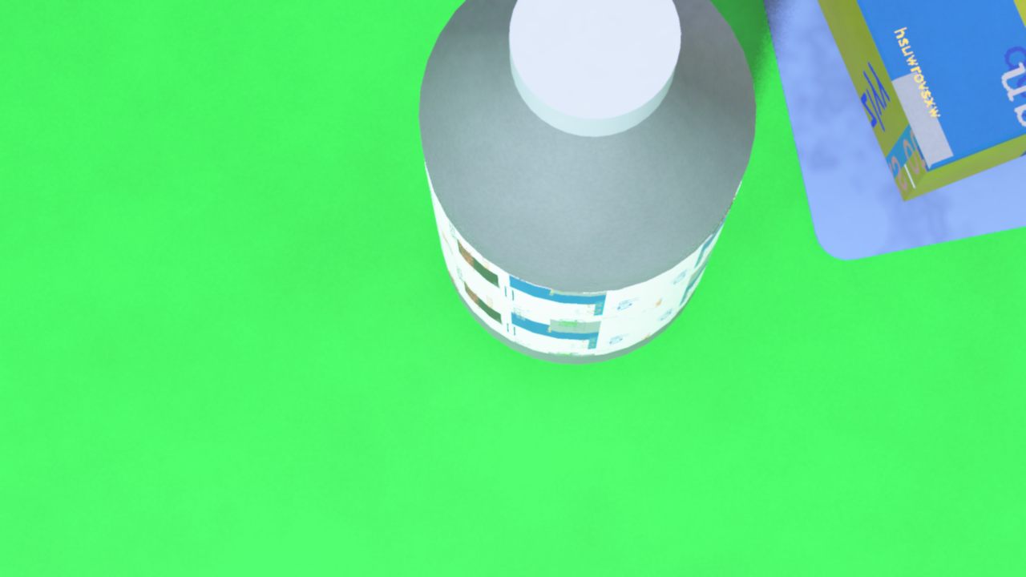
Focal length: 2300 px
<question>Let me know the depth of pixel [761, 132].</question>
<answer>0.581 m</answer>
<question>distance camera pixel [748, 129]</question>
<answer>0.451 m</answer>
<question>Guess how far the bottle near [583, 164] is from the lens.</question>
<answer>0.425 m</answer>
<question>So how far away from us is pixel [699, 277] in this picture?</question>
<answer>0.539 m</answer>
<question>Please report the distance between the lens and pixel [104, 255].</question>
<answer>0.577 m</answer>
